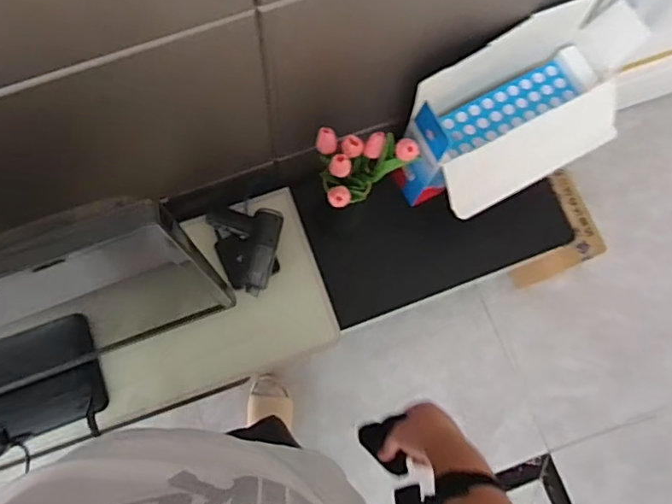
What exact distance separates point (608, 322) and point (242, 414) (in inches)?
39.49

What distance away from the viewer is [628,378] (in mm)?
1544

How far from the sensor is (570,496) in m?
1.473

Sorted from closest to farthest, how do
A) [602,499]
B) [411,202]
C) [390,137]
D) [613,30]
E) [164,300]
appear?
1. [390,137]
2. [613,30]
3. [411,202]
4. [164,300]
5. [602,499]

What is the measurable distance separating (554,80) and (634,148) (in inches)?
27.89

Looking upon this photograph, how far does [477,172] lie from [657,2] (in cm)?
44.7

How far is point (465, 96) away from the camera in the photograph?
3.530 feet

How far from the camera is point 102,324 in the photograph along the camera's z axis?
3.993 ft

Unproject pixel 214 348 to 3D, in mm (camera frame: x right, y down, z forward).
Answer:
(-227, 181, 1048)

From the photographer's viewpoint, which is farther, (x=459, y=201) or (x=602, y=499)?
(x=602, y=499)

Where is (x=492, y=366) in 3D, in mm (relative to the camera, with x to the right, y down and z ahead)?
(403, 298, 1517)

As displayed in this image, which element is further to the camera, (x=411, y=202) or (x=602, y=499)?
(x=602, y=499)

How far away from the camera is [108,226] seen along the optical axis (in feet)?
1.433

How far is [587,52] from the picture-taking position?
3.386 ft

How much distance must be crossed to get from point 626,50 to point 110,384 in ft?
3.507

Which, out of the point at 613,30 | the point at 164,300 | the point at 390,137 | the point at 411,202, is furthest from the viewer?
the point at 164,300

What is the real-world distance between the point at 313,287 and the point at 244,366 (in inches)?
7.61

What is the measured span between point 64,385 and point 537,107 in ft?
3.266

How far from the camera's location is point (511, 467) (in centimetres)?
143.0

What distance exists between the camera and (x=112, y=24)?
2.333 ft

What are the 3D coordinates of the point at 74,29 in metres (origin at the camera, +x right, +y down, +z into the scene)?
(-0.329, -0.280, 0.686)

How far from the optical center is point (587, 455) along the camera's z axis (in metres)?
1.494

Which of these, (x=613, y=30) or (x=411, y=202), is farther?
(x=411, y=202)
